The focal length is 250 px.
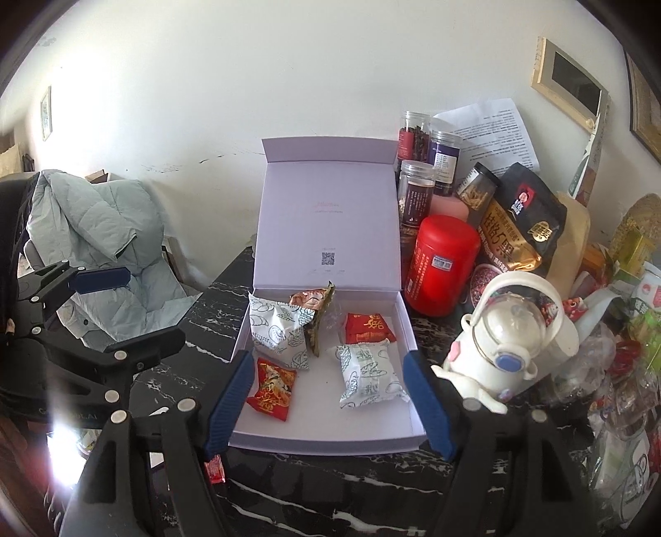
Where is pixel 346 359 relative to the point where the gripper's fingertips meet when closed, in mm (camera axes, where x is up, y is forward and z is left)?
(-52, 165, -21)

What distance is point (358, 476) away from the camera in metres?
0.221

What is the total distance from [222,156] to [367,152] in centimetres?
41.4

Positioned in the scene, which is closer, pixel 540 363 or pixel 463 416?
pixel 463 416

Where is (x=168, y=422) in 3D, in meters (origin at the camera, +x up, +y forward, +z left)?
(-0.044, 0.061, 0.052)

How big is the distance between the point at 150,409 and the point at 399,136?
618 mm

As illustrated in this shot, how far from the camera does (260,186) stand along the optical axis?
1.977ft

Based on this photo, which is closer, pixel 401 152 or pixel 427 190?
pixel 427 190

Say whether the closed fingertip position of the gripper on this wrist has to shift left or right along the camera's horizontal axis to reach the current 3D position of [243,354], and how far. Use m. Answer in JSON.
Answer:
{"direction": "left", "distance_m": 0.039}

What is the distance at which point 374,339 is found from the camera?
35.2cm

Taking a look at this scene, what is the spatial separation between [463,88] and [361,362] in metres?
0.531

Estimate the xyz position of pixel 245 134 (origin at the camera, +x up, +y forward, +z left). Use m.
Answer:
(0.375, 0.522, 0.204)

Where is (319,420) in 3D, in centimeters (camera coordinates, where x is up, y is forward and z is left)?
(-16.1, 27.3, 1.0)

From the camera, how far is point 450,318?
409 millimetres

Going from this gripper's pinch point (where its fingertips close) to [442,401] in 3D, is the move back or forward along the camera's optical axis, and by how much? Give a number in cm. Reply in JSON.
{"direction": "back", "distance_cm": 5.3}

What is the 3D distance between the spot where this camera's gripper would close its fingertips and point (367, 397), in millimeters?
172

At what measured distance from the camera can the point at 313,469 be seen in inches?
8.99

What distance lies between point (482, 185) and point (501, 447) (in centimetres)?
44.6

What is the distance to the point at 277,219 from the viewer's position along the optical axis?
38.7 centimetres

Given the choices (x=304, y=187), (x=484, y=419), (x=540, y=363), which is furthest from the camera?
(x=304, y=187)

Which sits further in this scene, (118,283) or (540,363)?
(540,363)

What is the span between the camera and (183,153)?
0.589 meters

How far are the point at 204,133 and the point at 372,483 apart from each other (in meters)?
0.806

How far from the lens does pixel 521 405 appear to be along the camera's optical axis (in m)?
0.265

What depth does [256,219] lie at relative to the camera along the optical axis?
670 mm

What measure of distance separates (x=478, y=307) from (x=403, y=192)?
233 mm

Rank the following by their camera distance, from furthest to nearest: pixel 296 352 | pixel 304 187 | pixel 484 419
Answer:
pixel 304 187 → pixel 296 352 → pixel 484 419
